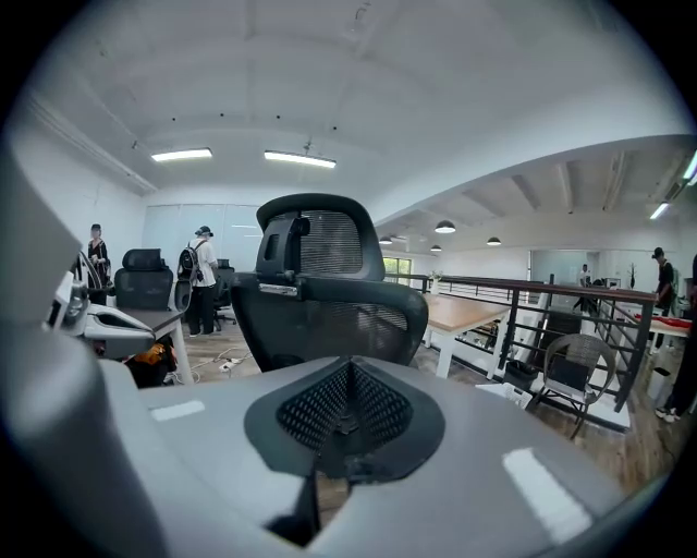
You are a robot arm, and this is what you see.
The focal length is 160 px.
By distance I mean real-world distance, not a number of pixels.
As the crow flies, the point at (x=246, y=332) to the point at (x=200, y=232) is 277.7 cm.
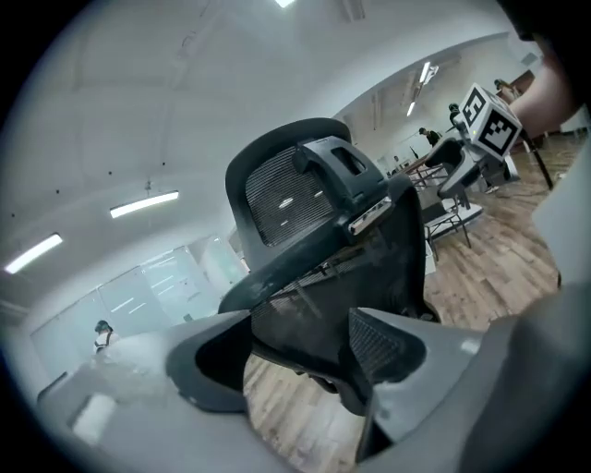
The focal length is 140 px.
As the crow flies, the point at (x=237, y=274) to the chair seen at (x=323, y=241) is 395.8 cm.
